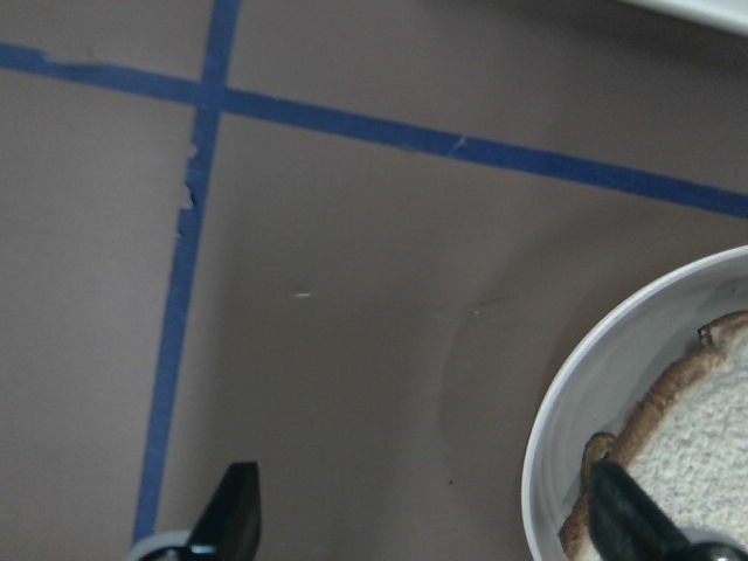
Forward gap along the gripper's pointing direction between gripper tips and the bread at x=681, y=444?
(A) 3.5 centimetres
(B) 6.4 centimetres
(B)
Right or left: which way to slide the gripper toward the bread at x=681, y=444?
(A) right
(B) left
(A)
